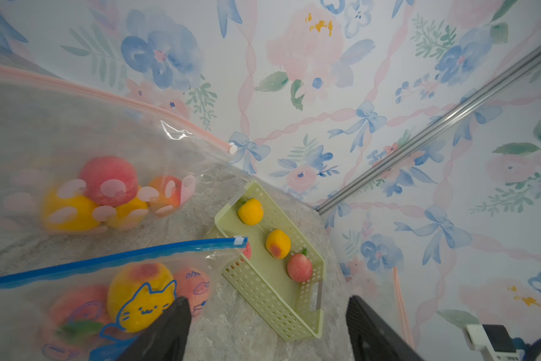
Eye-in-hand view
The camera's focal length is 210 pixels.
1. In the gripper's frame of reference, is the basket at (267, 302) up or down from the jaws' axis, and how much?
down: 26.9 cm
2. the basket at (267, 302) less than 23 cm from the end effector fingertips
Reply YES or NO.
NO
